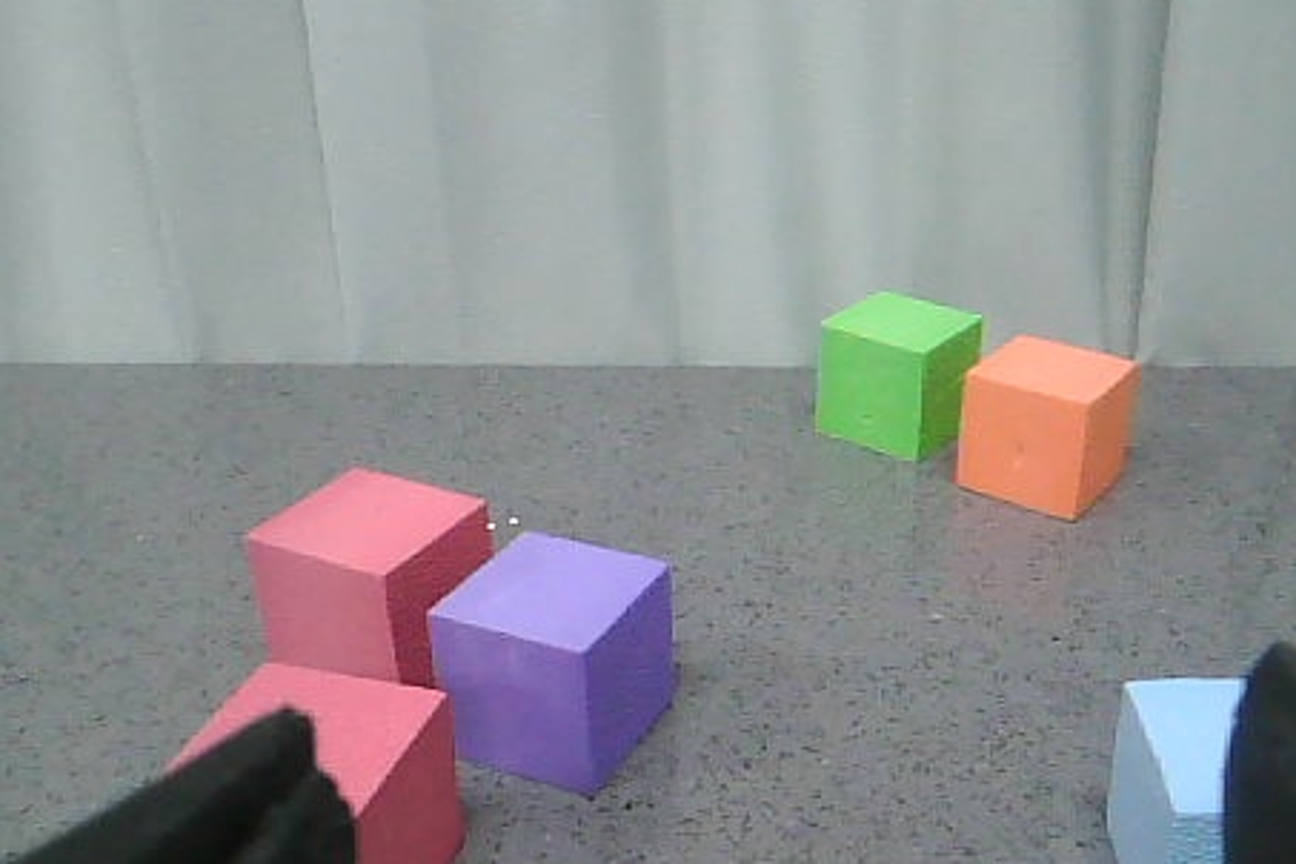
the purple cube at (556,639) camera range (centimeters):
45.4
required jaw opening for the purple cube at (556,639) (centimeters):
8.9
